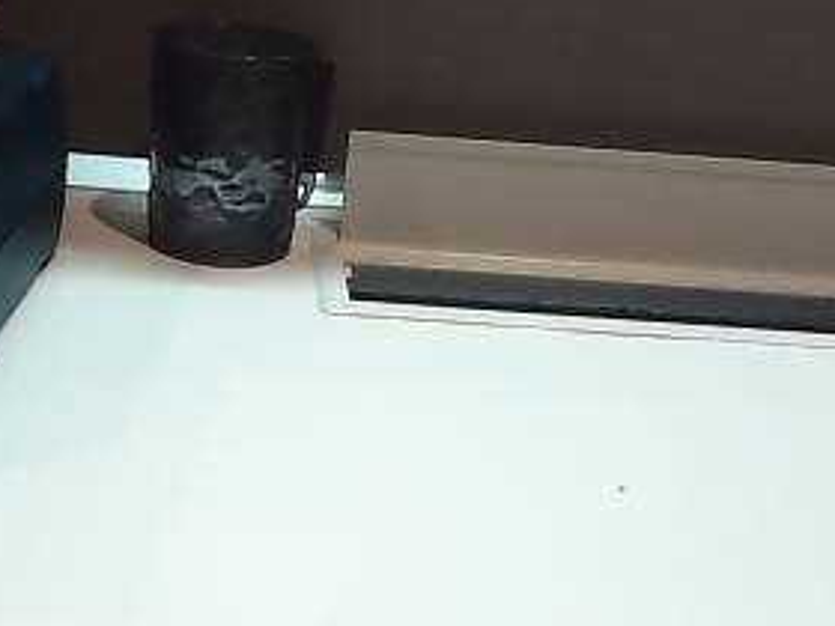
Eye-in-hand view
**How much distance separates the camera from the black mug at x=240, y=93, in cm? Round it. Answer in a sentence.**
In camera coordinates, the black mug at x=240, y=93 has a depth of 62 centimetres.

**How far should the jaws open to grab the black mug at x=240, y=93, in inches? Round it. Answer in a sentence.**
To grasp the black mug at x=240, y=93, the gripper must open about 3 inches.

